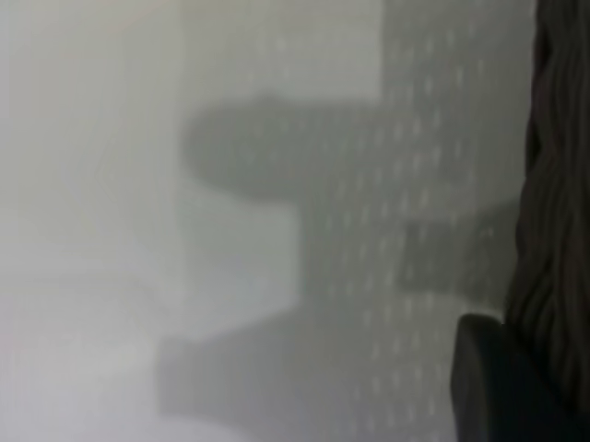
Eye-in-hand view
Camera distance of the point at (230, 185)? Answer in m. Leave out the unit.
0.183
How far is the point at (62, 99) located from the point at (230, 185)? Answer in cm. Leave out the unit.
6.1
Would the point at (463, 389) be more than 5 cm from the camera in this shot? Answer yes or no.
Yes.
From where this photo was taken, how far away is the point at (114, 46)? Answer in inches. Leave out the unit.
7.2
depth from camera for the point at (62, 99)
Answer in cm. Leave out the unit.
18.4
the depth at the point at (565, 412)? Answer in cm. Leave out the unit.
9.2
